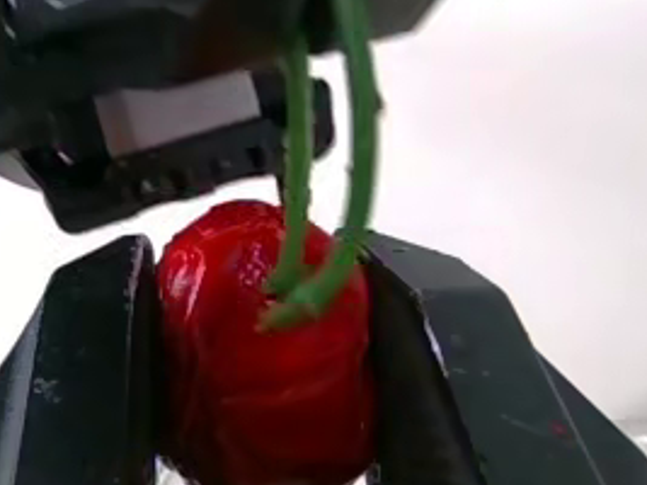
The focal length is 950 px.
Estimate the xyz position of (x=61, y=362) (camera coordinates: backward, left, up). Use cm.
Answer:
(-6.8, 1.9, -0.9)

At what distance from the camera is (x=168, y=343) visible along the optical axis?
81 millimetres

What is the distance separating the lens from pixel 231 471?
0.08 metres

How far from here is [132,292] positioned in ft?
0.25

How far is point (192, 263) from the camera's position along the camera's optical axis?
0.08 meters

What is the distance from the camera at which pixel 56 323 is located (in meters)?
0.07

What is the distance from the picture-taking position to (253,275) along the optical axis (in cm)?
8.1

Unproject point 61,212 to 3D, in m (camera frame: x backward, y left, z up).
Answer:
(-0.114, 0.032, 0.004)

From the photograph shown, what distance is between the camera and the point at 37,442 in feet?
0.20

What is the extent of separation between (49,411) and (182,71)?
0.03m

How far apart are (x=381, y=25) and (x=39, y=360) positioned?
3.4cm

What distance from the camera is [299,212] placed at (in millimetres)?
80

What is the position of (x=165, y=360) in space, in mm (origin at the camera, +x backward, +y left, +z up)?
(-81, 14, -10)

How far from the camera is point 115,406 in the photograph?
6.4cm
